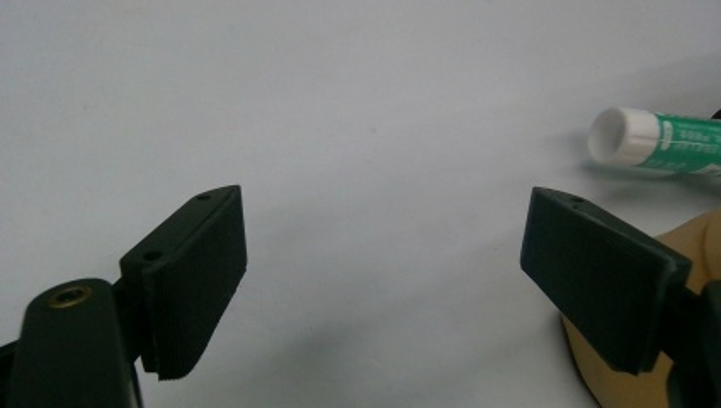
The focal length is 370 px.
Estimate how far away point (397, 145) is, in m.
0.178
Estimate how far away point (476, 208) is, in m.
0.166
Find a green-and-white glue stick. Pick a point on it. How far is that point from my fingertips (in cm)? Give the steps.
Where the fingertips would meet: at (393, 210), depth ≈ 11.2 cm
Green-and-white glue stick: at (636, 138), depth ≈ 15.9 cm
Ahead = object depth - fingertip depth = 15.9 - 11.2 = 4.7 cm
Right of the fingertips ≈ 11.0 cm
Down from the fingertips ≈ -3.1 cm
Straight-line distance = √(ahead² + right² + down²) = √(4.7² + 11.0² + (-3.1)²) = 12.4 cm
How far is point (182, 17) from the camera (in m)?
0.206
